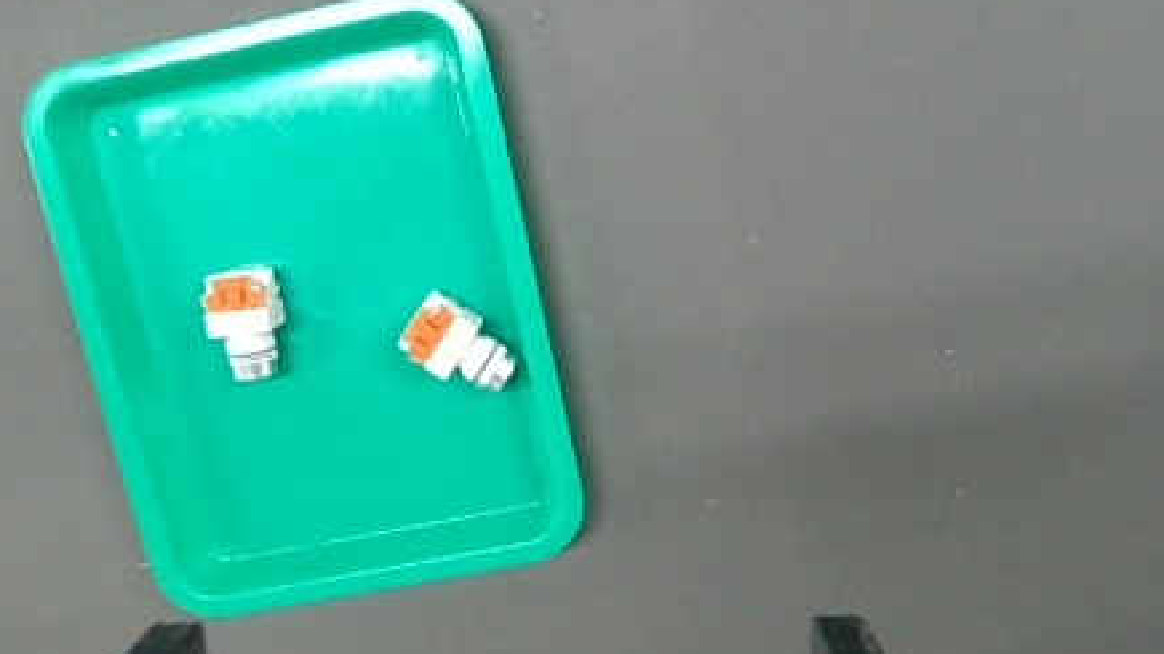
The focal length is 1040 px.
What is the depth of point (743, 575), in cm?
63.1
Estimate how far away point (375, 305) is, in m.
0.609
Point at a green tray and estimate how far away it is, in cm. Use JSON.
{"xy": [324, 145], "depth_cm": 59.4}
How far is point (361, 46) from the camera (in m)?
0.580
